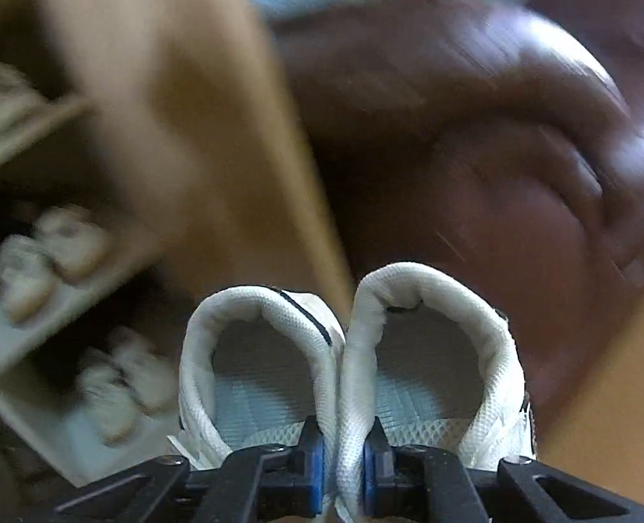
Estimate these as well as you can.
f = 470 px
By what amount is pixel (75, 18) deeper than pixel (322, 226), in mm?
110

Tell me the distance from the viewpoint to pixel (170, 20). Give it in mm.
258

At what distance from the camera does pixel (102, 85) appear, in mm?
422

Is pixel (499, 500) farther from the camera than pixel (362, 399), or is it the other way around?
pixel (362, 399)

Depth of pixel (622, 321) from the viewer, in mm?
459

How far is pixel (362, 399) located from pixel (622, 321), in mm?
480

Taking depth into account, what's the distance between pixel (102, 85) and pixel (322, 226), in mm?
316

